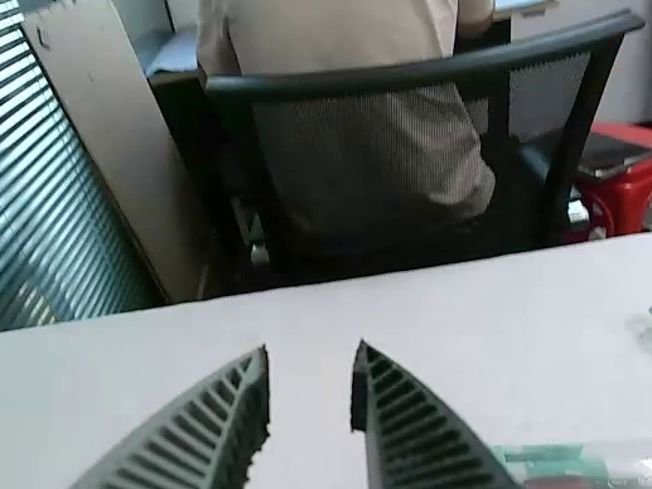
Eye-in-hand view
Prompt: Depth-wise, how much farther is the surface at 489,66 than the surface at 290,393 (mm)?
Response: 187

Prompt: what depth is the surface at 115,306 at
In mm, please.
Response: 1176

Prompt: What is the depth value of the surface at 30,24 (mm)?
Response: 1007

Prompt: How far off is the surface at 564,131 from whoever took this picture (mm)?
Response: 769

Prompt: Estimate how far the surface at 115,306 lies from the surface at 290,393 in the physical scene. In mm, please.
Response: 812

